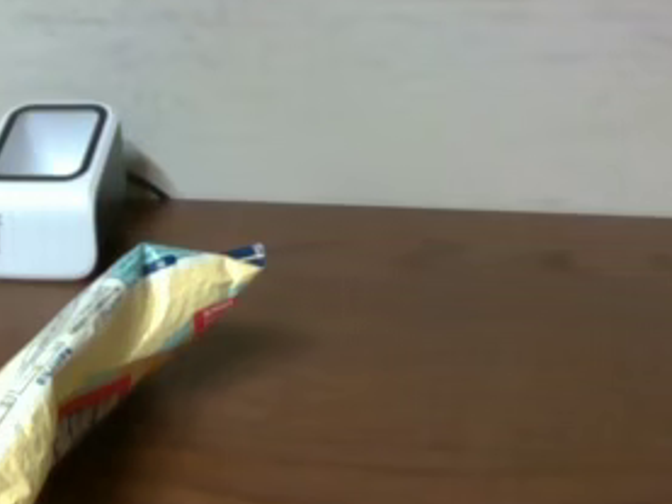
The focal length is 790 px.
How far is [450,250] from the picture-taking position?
0.543 metres

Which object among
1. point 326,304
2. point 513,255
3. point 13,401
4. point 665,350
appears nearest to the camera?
point 13,401

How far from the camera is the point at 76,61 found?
58.1 cm

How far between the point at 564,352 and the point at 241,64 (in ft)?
0.989

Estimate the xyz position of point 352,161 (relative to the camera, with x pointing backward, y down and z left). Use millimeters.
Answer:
(-596, -67, -11)

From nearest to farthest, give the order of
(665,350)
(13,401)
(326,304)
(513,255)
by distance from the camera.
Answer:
(13,401) → (665,350) → (326,304) → (513,255)

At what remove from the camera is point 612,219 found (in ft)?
1.932

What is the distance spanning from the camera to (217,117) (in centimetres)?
59.1

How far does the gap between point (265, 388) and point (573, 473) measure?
15.2 centimetres

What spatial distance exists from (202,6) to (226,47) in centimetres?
3.2

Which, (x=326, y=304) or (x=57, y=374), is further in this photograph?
(x=326, y=304)

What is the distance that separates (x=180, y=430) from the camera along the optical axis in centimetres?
36.9

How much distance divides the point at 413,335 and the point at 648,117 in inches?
9.68

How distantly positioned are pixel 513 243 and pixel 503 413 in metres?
0.193

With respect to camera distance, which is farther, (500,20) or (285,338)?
(500,20)

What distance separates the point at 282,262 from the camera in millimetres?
527

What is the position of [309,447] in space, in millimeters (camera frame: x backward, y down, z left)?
(-360, 91, 13)

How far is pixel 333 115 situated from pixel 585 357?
256mm

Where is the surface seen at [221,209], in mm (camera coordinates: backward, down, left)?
(-606, -32, 89)

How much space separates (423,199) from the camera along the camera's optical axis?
605 mm

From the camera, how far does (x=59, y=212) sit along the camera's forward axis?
1.570ft

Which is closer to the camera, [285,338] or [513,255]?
[285,338]

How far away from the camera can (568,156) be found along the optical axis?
580 millimetres
